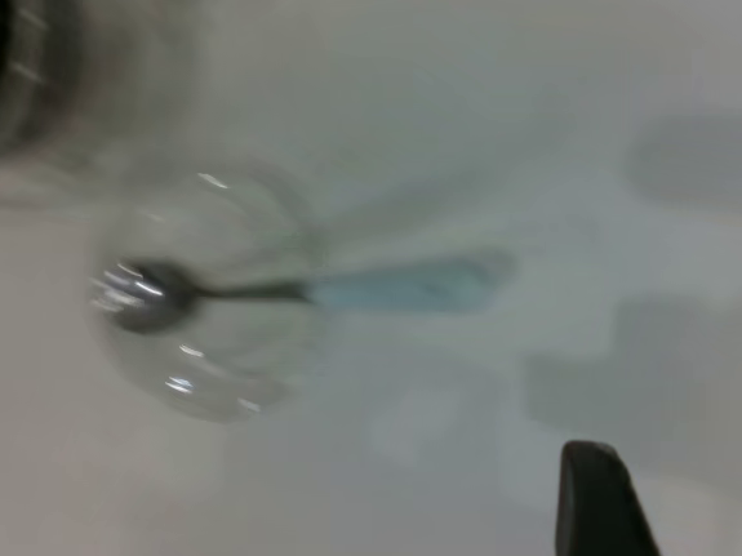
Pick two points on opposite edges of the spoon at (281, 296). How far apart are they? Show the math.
Actual size ≈ 15.1 cm
Endpoints: (93, 297), (493, 295)
Apparent size = √((493 - 93)² + (297 - 295)²) = 400 px
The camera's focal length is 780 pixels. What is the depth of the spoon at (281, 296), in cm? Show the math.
Depth = focal length × actual size / apparent size = 780 × 15.1 / 400 = 29.4 cm
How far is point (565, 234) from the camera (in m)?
0.260
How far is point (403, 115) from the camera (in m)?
0.268
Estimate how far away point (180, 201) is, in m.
0.287
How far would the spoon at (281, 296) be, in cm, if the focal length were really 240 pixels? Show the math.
Depth = focal length × actual size / apparent size = 240 × 15.1 / 400 = 9.1 cm
